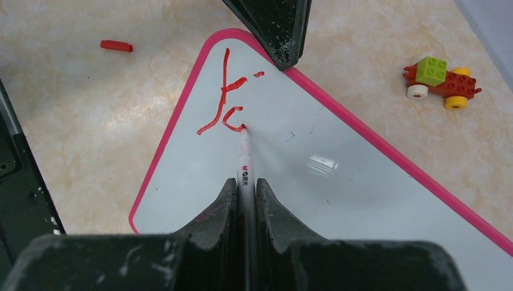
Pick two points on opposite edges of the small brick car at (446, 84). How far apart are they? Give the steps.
True size ≈ 10.9 cm
Opposite edges: (404, 73), (477, 93)
Size in the image = sqrt((477 - 404)^2 + (93 - 73)^2) = 76 px
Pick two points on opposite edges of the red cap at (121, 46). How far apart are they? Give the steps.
True size ≈ 4.6 cm
Opposite edges: (100, 43), (133, 48)
Size in the image = sqrt((133 - 100)^2 + (48 - 43)^2) = 33 px
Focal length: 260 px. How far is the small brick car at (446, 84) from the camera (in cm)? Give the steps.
Depth = focal length * true size / size in the image = 260 * 10.9 / 76 = 37.3 cm
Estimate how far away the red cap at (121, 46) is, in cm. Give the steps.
Depth = focal length * true size / size in the image = 260 * 4.6 / 33 = 36.2 cm
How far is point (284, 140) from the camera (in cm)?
18.2
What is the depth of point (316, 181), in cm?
18.7
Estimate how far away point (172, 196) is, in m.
0.257
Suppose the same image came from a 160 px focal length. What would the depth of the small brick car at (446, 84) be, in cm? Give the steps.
Depth = focal length * true size / size in the image = 160 * 10.9 / 76 = 22.9 cm
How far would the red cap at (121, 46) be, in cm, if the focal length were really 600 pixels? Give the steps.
Depth = focal length * true size / size in the image = 600 * 4.6 / 33 = 83.6 cm
